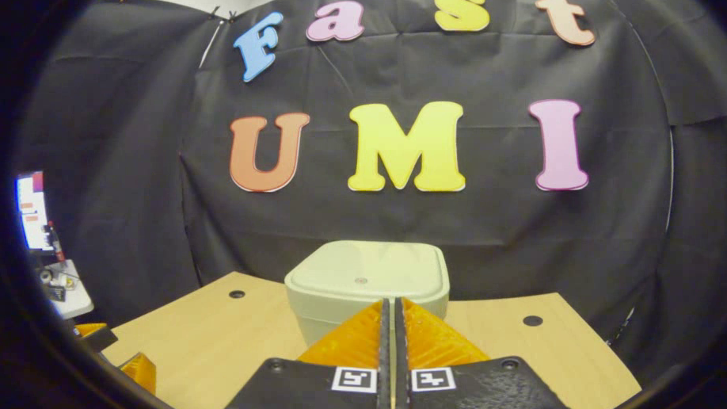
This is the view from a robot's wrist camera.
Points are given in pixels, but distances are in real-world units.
Euclidean the spot at pixel x=467, y=101–the spot at pixel x=496, y=356	77.3 cm.
the spot at pixel x=315, y=292 range from camera	26.8 cm.
the spot at pixel x=467, y=101 distance from viewpoint	65.1 cm.
lens-to-spot at pixel x=445, y=141 distance	69.2 cm.
the spot at pixel x=496, y=356 depth from viewpoint	40.0 cm.
the spot at pixel x=379, y=4 camera distance	68.9 cm.
the spot at pixel x=469, y=180 distance from viewpoint	67.8 cm.
direct distance the spot at pixel x=445, y=141–the spot at pixel x=469, y=180	14.6 cm.
